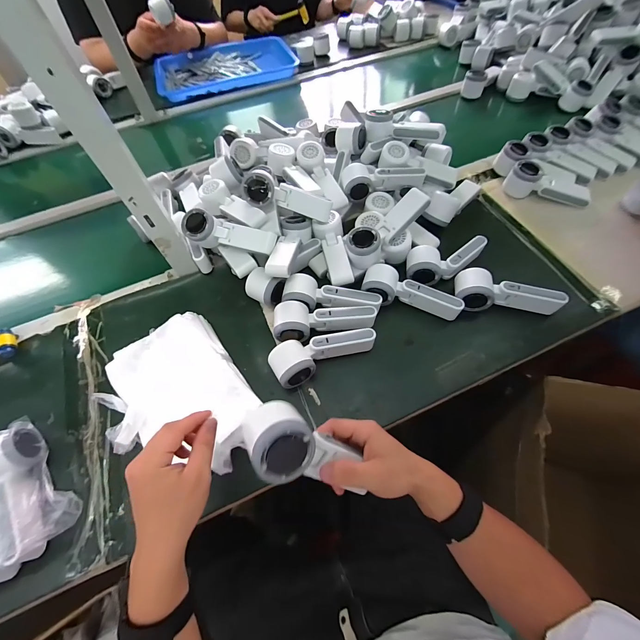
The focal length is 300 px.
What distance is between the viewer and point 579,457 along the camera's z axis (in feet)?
2.388

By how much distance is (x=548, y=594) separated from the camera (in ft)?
1.055

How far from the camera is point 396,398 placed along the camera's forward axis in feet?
1.540

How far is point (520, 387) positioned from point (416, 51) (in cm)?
124.0

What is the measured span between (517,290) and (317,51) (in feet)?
3.687

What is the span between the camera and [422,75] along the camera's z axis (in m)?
1.152

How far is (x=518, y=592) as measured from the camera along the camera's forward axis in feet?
1.064

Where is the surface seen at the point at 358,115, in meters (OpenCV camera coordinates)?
(0.087, -0.460, 0.680)

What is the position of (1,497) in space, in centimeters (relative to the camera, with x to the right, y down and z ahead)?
(-39.1, 21.8, 37.0)

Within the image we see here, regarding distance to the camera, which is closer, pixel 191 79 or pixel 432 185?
pixel 432 185

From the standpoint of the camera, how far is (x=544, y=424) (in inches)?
22.09

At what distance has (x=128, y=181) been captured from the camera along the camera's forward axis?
1.433 feet

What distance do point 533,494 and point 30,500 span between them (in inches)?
29.90

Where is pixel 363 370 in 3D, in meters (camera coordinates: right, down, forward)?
(0.071, 0.081, 0.489)

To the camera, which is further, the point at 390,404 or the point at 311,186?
the point at 311,186

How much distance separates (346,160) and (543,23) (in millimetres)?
816

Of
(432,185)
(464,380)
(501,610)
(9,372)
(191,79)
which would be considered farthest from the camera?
(191,79)

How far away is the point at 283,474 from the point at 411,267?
1.294 feet

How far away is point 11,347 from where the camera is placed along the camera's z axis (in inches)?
20.88

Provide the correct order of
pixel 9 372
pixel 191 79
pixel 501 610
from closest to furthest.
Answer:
pixel 501 610 → pixel 9 372 → pixel 191 79

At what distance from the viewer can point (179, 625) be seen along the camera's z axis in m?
0.264

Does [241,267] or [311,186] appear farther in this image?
[311,186]

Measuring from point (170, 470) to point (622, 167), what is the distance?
0.981 m
